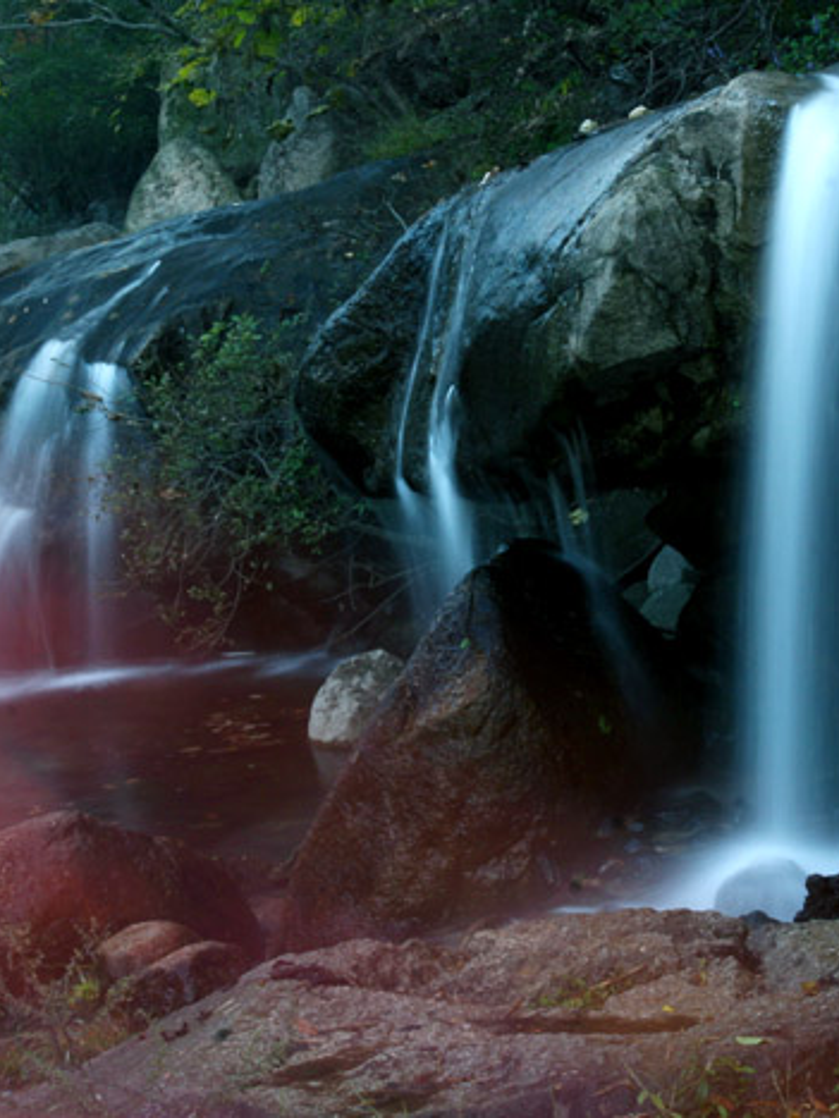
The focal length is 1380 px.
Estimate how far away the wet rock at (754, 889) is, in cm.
518.0
